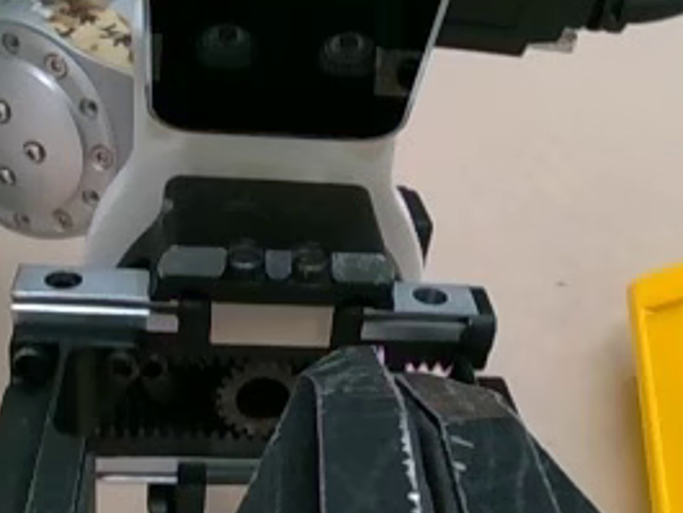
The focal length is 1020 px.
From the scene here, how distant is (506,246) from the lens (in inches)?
16.12

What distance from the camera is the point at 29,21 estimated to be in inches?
9.51

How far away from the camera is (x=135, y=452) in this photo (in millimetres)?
151

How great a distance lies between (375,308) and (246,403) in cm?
2.6

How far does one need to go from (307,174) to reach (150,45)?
3.5cm

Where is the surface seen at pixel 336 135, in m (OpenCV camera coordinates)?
(-0.001, -0.018, 0.157)

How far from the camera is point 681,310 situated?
0.357 metres

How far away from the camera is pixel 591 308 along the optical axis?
1.319 feet

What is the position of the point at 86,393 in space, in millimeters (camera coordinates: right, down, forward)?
(-36, 19, 143)

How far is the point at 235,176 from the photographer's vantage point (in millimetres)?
163

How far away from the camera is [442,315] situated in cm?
14.8

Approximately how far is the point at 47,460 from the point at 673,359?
267 mm

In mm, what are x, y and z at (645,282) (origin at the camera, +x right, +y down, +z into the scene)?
(110, 10, 370)

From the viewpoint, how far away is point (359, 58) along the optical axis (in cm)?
14.4

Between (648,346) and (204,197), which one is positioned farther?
(648,346)

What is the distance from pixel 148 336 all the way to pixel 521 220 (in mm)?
295

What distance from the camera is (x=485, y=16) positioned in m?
0.157

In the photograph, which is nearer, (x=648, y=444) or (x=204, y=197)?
(x=204, y=197)

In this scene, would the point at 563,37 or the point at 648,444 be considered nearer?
the point at 563,37

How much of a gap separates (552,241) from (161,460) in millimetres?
290

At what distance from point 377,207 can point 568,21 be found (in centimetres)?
4.2
